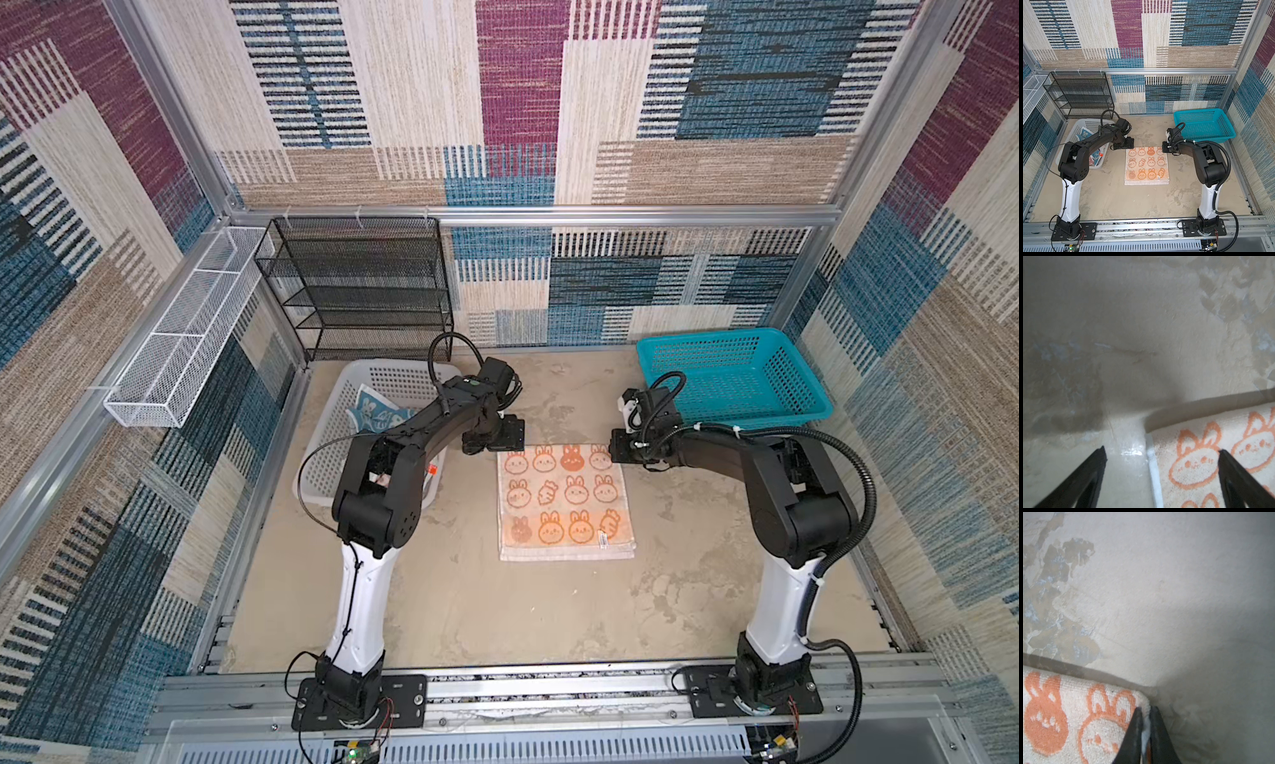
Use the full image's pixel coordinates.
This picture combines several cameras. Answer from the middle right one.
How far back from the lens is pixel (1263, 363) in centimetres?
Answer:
about 11.4 cm
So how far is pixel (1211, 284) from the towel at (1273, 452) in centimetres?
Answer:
about 15.9 cm
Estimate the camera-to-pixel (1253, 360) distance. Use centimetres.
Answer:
about 11.3 cm
